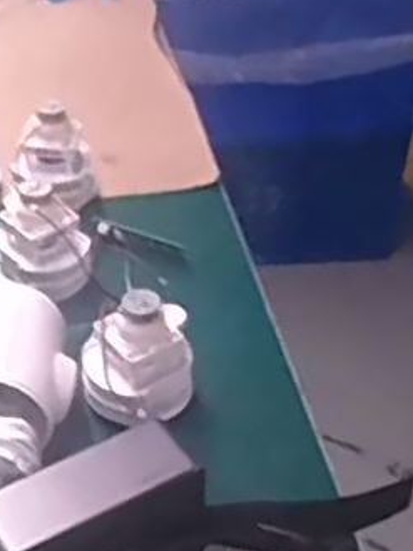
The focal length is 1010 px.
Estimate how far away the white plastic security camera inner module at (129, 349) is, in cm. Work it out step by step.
Edge pixels: (133, 288), (133, 426)
Real size ≈ 9.0 cm
Apparent size = 426 - 288 = 138 px
Depth = focal length × real size / apparent size = 1010 × 9.0 / 138 = 65.9 cm
